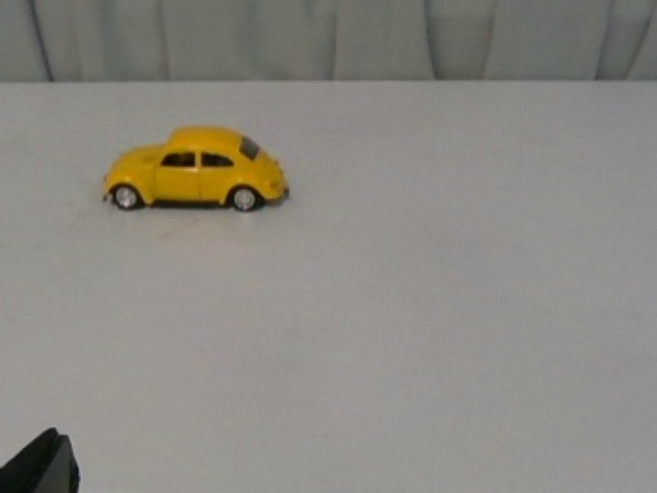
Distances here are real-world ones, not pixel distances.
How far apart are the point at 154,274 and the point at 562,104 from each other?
420mm

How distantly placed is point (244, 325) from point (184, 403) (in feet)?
0.23

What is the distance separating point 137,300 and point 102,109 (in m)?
0.30

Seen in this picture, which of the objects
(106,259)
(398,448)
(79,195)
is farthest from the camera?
(79,195)

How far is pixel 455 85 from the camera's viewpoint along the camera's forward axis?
719mm

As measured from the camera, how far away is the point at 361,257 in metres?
0.46

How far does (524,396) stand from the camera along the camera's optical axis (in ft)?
1.18

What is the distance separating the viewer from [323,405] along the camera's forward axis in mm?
350

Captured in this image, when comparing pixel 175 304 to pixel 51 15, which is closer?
pixel 175 304

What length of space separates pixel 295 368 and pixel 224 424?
5.3 centimetres

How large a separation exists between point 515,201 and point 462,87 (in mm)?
225

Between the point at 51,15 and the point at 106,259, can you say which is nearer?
the point at 106,259

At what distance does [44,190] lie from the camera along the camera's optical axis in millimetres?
527

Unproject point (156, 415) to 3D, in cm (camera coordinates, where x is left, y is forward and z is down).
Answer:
(8.0, 34.1, 7.8)

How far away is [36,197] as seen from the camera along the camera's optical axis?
0.52 metres

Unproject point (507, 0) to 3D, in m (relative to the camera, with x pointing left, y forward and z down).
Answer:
(-0.155, 0.666, -0.214)

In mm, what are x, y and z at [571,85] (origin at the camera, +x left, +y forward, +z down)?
(-228, 722, -152)

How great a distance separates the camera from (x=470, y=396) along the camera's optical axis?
35.8 centimetres

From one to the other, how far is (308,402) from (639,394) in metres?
0.16

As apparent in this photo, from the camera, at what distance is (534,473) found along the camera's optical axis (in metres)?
0.32

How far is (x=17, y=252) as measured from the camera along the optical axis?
46.2 cm

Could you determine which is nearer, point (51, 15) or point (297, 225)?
point (297, 225)

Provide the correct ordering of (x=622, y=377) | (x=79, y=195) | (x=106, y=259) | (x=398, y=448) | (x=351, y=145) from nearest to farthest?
(x=398, y=448) < (x=622, y=377) < (x=106, y=259) < (x=79, y=195) < (x=351, y=145)
